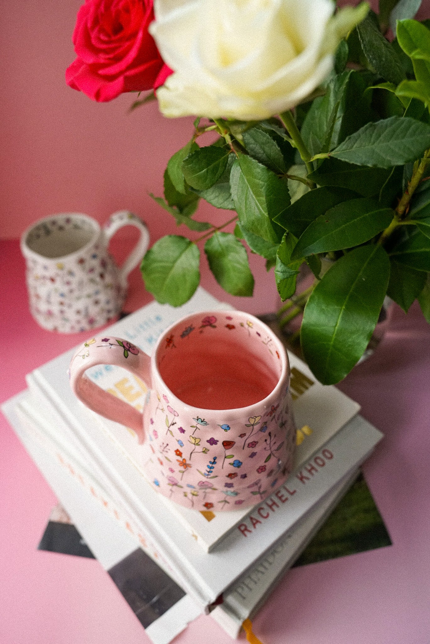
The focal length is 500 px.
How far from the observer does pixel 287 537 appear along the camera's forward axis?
17.7 inches

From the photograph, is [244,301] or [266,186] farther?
[244,301]

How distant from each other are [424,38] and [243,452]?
269mm

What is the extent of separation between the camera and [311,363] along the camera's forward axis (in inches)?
14.6

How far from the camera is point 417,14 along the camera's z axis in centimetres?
54

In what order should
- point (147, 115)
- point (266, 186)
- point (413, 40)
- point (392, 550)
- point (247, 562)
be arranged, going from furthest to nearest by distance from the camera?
point (147, 115) → point (392, 550) → point (247, 562) → point (266, 186) → point (413, 40)

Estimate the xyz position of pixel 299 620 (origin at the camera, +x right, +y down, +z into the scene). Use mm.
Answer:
(74, 259, 437)

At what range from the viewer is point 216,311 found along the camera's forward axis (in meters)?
0.40

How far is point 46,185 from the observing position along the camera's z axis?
70cm

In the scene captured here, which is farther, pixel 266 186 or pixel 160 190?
pixel 160 190

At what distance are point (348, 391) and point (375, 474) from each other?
10 centimetres

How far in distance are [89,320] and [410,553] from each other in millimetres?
442

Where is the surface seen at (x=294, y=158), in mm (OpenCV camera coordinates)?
(65, -133, 409)

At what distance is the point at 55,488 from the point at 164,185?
0.33 meters

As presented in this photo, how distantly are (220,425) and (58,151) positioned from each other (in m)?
0.49

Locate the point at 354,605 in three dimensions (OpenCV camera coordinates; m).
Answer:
(0.12, 0.25, 0.44)

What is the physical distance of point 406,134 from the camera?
277 millimetres

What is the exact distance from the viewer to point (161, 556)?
1.38ft

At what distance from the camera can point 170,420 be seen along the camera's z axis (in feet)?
1.15

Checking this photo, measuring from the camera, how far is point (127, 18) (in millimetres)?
279

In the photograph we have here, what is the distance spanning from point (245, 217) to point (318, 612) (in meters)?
0.35

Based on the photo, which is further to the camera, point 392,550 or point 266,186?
point 392,550

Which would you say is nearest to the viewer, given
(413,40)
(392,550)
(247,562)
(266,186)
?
(413,40)
